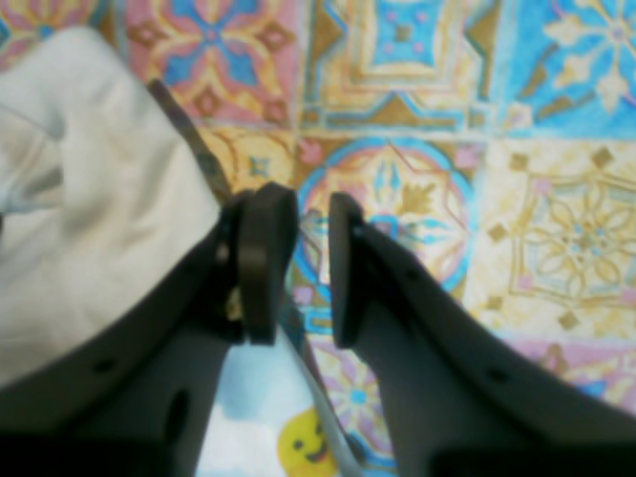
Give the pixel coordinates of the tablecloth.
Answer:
(568, 199)

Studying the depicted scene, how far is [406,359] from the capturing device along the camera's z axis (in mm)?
75

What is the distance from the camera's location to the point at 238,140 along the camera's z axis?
0.569ft

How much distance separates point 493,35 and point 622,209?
9.5 centimetres

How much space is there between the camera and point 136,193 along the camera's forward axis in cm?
14.3

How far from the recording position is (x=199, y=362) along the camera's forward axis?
0.08 metres

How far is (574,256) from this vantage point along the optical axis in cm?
17.1

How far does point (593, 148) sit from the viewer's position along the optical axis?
164 millimetres

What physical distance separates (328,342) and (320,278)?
3.3cm

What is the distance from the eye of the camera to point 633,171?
16.5 centimetres

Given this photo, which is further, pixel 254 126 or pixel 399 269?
pixel 254 126

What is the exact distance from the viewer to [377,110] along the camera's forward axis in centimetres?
16.8

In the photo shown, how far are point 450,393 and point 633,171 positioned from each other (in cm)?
16.5

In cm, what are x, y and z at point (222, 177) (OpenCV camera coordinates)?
(-4.7, -3.0, 17.6)

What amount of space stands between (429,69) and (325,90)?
0.05m

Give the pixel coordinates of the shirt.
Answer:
(57, 251)

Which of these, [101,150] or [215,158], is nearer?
[101,150]

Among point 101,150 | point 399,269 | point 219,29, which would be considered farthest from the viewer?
point 219,29

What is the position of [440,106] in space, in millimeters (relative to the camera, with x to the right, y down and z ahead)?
(55, -59, 166)
